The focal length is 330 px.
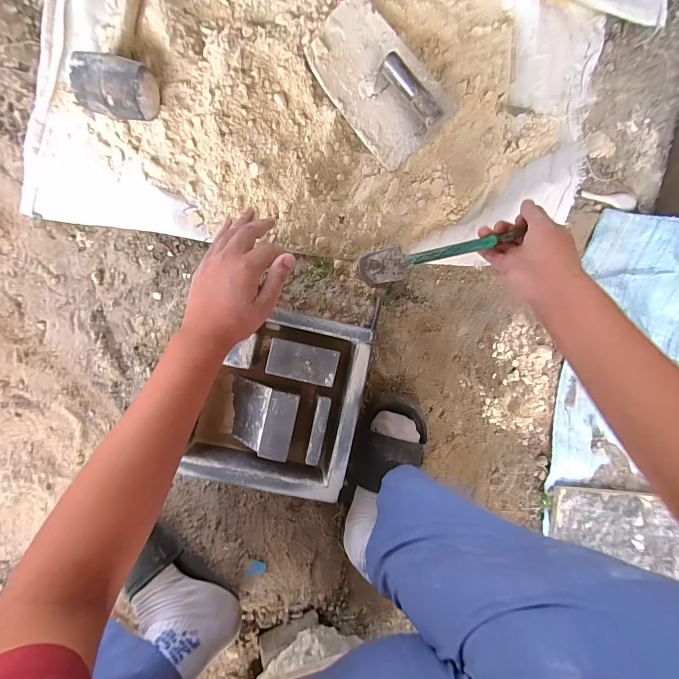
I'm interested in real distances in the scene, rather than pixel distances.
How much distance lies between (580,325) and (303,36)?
1.782 ft

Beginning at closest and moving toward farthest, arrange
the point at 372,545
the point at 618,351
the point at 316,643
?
the point at 618,351 < the point at 372,545 < the point at 316,643

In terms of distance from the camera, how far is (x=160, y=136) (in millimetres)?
495

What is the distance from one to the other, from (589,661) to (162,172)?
26.06 inches

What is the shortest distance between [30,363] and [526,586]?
2.269ft

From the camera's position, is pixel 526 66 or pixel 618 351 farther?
pixel 526 66

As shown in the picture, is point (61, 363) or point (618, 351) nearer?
point (618, 351)

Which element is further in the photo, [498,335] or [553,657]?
[498,335]

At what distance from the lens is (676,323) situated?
24.94 inches

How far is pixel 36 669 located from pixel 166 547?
0.37 m

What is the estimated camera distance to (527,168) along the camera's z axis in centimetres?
59.0

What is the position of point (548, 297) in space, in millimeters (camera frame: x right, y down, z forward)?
(235, -47, 390)

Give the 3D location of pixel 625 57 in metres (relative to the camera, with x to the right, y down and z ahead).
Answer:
(0.491, -0.487, 0.614)

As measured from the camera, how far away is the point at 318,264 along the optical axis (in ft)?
1.84

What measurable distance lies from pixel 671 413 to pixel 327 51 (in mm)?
618

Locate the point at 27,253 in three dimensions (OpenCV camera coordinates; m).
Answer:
(-0.495, -0.135, 0.502)

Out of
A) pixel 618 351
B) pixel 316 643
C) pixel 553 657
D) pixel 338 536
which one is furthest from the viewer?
pixel 338 536

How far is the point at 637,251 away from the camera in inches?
24.51

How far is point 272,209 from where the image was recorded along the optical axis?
526mm

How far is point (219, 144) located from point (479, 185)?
1.395 ft

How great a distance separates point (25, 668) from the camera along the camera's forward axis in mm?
177

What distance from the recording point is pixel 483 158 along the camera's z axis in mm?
567

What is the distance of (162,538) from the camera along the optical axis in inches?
20.10
